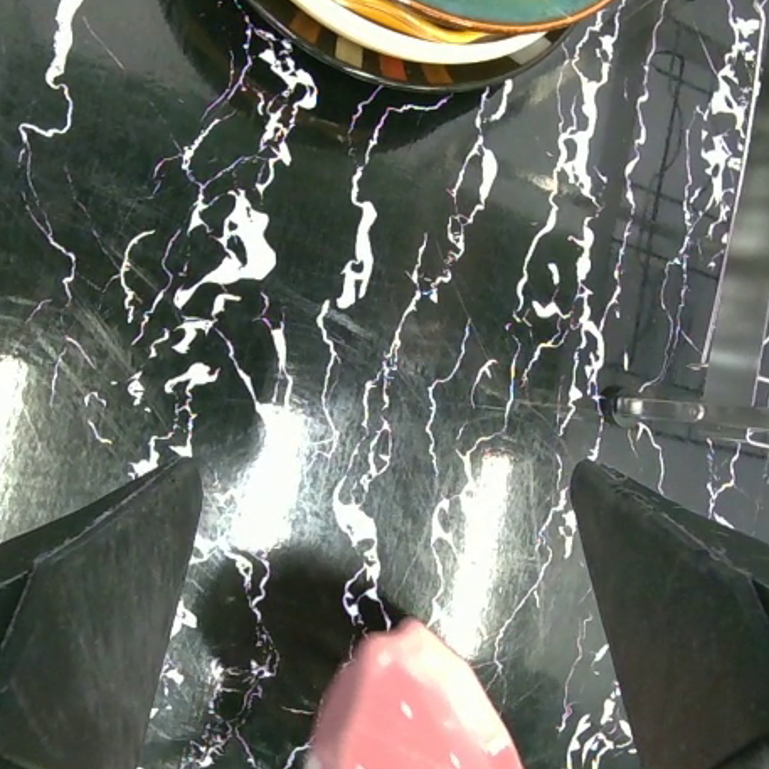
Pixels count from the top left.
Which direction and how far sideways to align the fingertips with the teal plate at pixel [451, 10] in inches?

right: 0.8 inches

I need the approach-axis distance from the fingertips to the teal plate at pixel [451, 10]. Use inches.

7.4 inches

